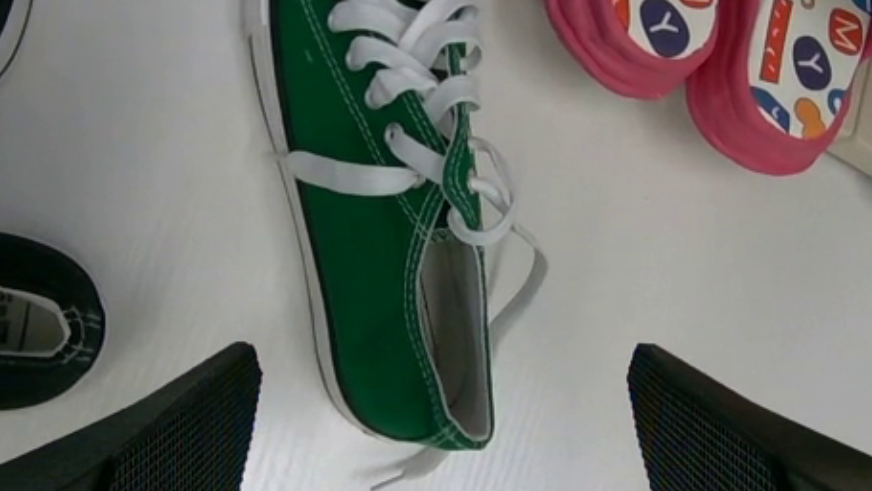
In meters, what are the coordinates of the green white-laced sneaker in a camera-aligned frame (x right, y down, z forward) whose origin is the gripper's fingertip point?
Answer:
-0.035, -0.117, 0.131
